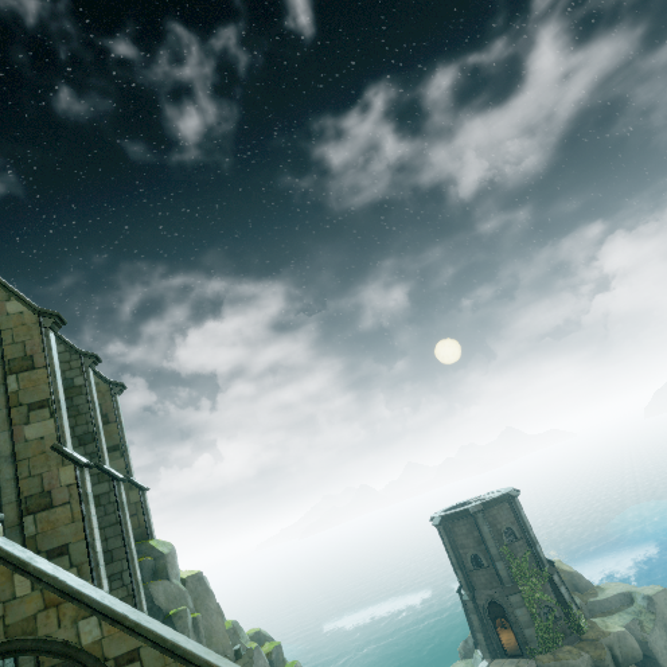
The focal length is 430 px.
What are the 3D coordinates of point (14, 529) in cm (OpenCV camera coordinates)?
(-1074, 665, 1363)

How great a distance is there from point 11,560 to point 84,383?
11.6 meters

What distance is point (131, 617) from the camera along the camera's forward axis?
31.9ft

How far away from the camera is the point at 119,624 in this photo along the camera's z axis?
31.7 feet

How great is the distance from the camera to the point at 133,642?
31.4 feet

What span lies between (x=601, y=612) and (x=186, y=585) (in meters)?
29.5

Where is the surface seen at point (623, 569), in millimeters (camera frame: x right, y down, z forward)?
(48698, 40177, 70364)

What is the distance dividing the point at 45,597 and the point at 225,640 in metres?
15.0

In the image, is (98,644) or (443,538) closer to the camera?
(98,644)

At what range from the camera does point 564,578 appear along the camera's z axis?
109 feet

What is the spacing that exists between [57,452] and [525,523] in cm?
3019

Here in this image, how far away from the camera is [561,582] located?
1149 inches

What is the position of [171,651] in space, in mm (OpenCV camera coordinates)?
(-3889, 7664, 9550)

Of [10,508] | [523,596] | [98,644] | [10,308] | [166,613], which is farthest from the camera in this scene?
[523,596]

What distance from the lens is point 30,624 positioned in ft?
30.9

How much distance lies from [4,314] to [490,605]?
110 ft

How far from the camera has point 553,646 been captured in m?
26.3

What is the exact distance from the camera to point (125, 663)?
9.36 metres

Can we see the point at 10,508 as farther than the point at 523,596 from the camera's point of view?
No

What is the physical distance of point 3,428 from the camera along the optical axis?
14984 millimetres

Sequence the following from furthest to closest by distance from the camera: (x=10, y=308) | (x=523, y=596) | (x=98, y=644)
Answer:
(x=523, y=596)
(x=10, y=308)
(x=98, y=644)

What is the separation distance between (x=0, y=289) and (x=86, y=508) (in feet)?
32.0

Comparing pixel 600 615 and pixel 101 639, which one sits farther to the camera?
pixel 600 615
